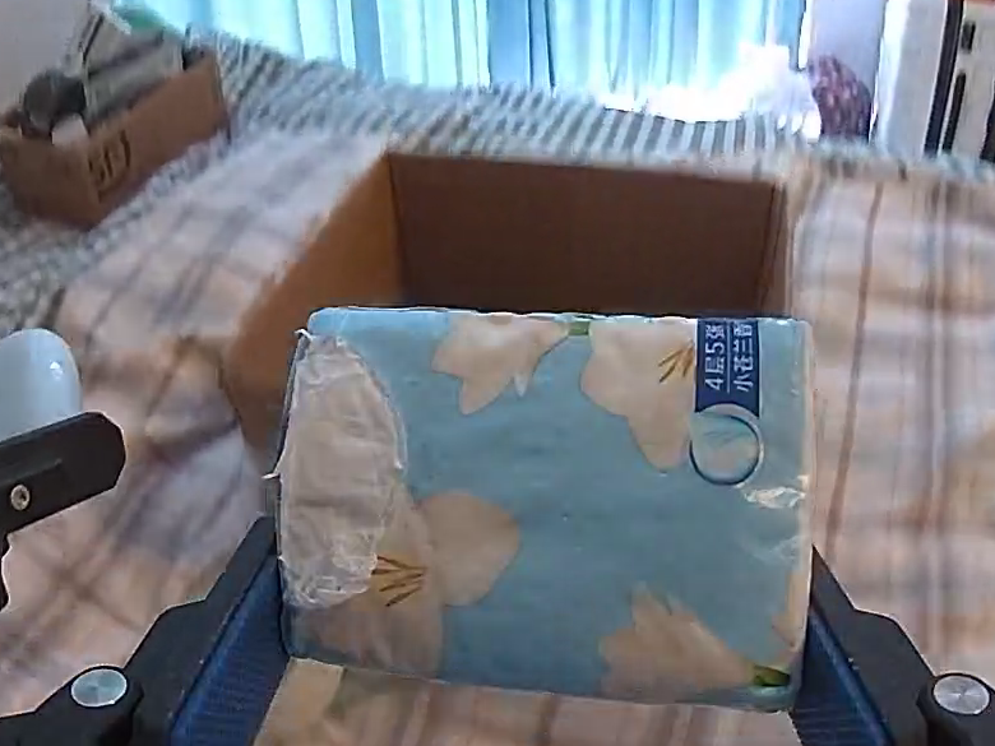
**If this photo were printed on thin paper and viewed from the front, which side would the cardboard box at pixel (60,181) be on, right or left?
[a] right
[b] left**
[b]

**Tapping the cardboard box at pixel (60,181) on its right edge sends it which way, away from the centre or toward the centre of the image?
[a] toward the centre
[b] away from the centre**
[b]

